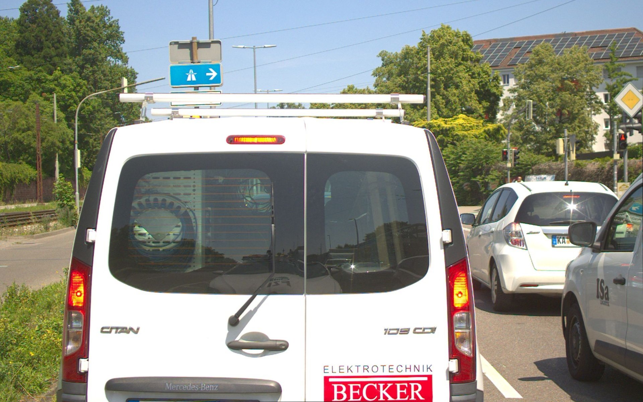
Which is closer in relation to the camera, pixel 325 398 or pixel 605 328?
pixel 325 398

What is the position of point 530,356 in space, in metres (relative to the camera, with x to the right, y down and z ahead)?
(1.87, 1.41, 10.19)

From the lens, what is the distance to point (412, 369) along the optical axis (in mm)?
4444

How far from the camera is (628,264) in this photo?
7619 millimetres

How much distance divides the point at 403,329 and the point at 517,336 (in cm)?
722

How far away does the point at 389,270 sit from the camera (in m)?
4.80

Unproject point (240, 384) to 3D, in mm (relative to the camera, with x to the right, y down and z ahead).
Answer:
(-301, 708, 4360)

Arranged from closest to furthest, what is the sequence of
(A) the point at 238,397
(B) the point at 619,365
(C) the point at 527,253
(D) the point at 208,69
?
(A) the point at 238,397 < (B) the point at 619,365 < (C) the point at 527,253 < (D) the point at 208,69

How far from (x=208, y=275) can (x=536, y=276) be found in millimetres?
8763

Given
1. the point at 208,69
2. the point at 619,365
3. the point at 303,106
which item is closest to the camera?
the point at 303,106

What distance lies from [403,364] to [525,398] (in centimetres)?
389

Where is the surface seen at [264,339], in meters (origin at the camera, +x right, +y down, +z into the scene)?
(-0.21, 0.54, 4.40)

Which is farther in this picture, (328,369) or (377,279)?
(377,279)

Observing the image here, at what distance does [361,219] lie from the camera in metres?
5.11

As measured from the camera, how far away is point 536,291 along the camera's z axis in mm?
12781

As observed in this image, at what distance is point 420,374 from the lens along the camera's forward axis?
4.45 m

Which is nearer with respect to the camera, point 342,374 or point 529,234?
point 342,374

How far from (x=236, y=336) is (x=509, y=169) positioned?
63.3 m

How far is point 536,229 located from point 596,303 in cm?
444

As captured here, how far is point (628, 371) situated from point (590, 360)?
3.02ft

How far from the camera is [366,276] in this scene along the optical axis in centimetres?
538

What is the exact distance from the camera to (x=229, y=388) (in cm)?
437

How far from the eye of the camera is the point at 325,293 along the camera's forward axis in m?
4.28
